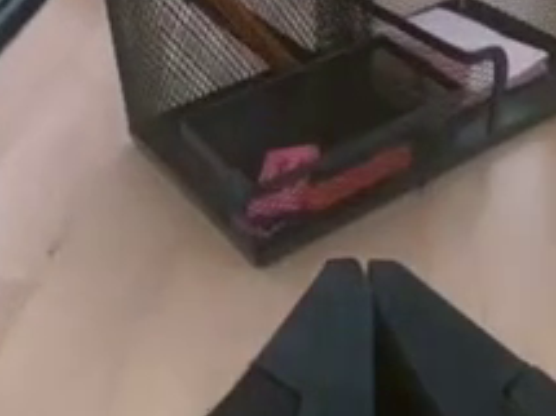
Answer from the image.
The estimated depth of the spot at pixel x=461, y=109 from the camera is 0.339 meters.
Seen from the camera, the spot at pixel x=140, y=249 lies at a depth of 0.324 meters.
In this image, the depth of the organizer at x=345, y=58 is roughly 0.359 meters.
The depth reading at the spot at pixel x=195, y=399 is 0.270 meters.
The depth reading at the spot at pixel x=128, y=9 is 0.317 meters.
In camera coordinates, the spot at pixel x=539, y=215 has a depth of 0.329 meters.
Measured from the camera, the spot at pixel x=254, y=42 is 0.344 meters away.
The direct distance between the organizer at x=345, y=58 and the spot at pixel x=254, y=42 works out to 0.042 meters.
